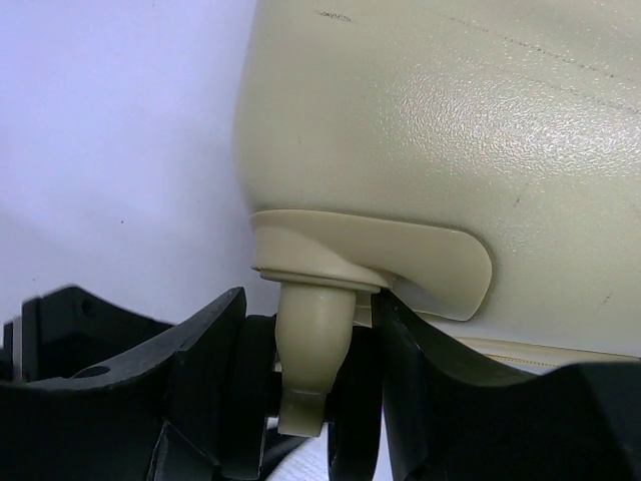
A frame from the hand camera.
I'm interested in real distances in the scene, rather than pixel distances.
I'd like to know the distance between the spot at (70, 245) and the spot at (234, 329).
29.0 cm
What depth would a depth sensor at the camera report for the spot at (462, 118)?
The spot at (462, 118) sits about 10.0 cm away.
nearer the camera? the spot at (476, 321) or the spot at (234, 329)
I'd say the spot at (234, 329).
